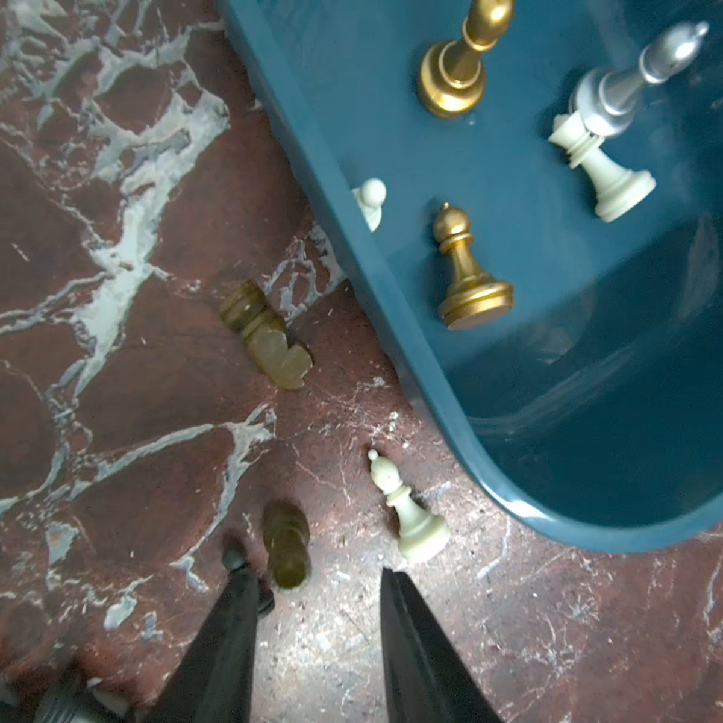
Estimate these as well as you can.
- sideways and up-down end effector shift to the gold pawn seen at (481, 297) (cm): right: 5.5, up: 4.4
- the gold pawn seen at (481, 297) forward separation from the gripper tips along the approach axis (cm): 6.8
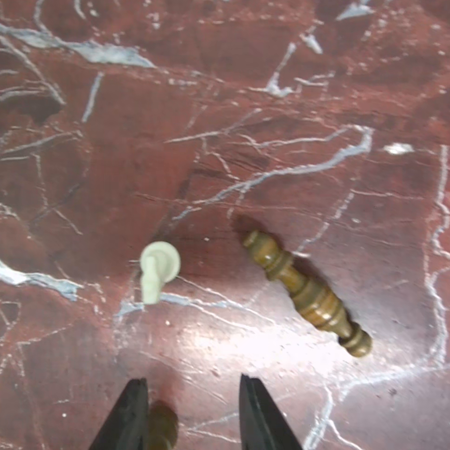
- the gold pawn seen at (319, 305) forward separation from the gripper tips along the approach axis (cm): 3.7
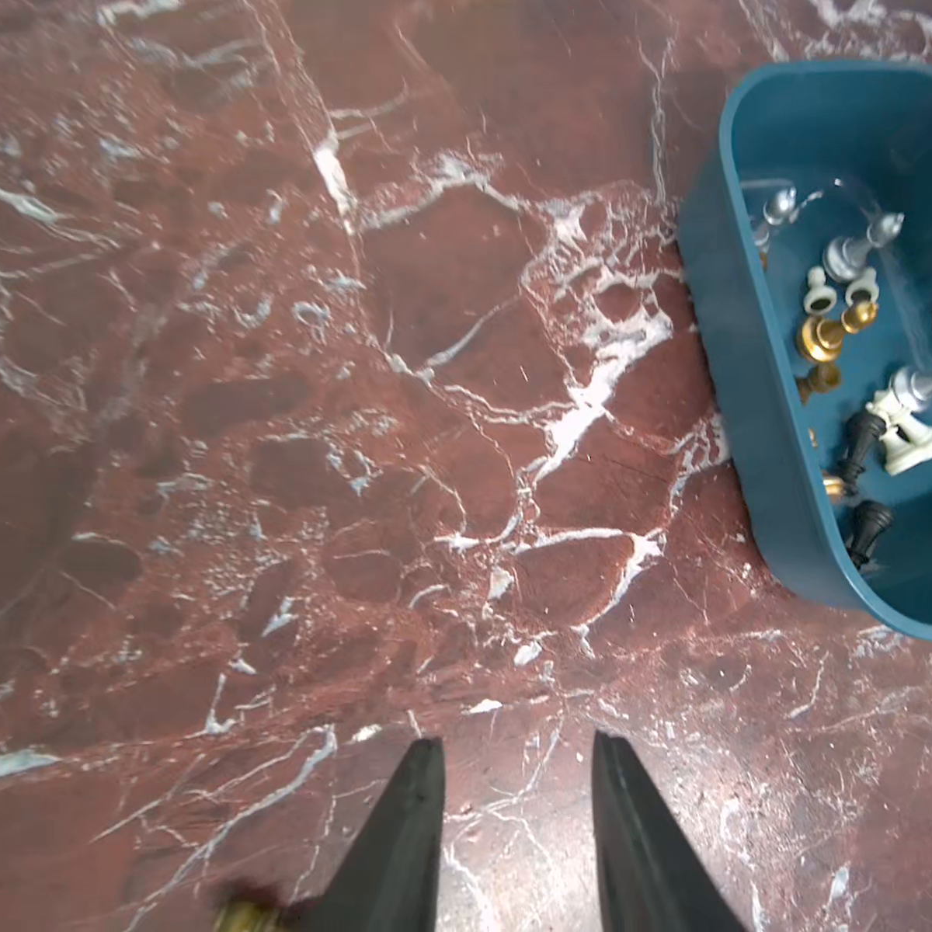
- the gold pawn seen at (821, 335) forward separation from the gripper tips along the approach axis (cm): 21.6
